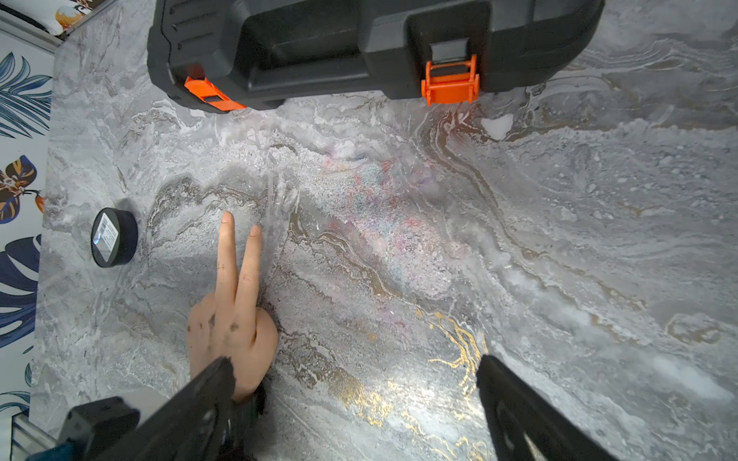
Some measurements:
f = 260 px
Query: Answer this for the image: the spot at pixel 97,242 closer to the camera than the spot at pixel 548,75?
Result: no
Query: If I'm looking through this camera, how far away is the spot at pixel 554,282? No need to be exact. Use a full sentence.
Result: Looking through the camera, the spot at pixel 554,282 is about 179 millimeters away.
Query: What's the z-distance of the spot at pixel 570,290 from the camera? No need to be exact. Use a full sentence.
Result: The camera is separated from the spot at pixel 570,290 by 175 millimeters.
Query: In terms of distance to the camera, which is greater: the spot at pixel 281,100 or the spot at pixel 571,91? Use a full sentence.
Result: Of the spot at pixel 281,100 and the spot at pixel 571,91, the more distant from the viewpoint is the spot at pixel 281,100.
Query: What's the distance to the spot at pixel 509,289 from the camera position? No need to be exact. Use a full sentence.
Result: From the lens, the spot at pixel 509,289 is about 189 millimeters away.
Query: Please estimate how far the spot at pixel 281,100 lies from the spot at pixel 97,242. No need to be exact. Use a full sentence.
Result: As the crow flies, the spot at pixel 281,100 to the spot at pixel 97,242 is 342 millimeters.
